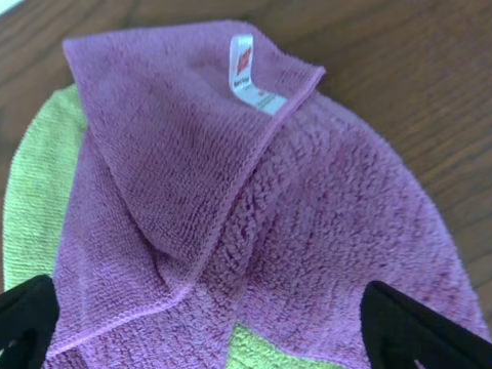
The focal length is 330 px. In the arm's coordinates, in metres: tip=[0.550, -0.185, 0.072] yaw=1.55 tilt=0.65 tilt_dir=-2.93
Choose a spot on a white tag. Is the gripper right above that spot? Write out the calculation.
White tag: at (267, 101)
Going straight down, the gripper lands at: (219, 292)
Offset right in the image ≈ 0.019 m
Offset up in the image ≈ 0.074 m
Image right, in the arm's axes = (cos(yaw), sin(yaw)) = (cos(1.55), sin(1.55)) = (0.021, 1.000)
Image up, in the arm's axes = (-sin(yaw), cos(yaw)) = (-1.000, 0.021)
Move = offset right × image right + offset up × image up = 0.019 × (0.021, 1.000) + 0.074 × (-1.000, 0.021) = (-0.074, 0.021) m
Target = tip + move = (0.550, -0.185) + (-0.074, 0.021) = (0.476, -0.164) m
Length of the move = √((-0.074)² + 0.021²) = 0.077 m
Lined up (within 0.02 m)? 0.077 ≥ 0.02, so no
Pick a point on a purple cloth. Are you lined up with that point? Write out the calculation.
Purple cloth: at (246, 210)
Going straight down, the gripper lands at: (219, 292)
Offset right in the image ≈ 0.011 m
Offset up in the image ≈ 0.029 m
Image right, in the arm's axes = (cos(yaw), sin(yaw)) = (cos(1.55), sin(1.55)) = (0.021, 1.000)
Image up, in the arm's axes = (-sin(yaw), cos(yaw)) = (-1.000, 0.021)
Move = offset right × image right + offset up × image up = 0.011 × (0.021, 1.000) + 0.029 × (-1.000, 0.021) = (-0.029, 0.012) m
Target = tip + move = (0.550, -0.185) + (-0.029, 0.012) = (0.521, -0.173) m
Length of the move = √((-0.029)² + 0.012²) = 0.031 m
Lined up (within 0.02 m)? 0.031 ≥ 0.02, so no
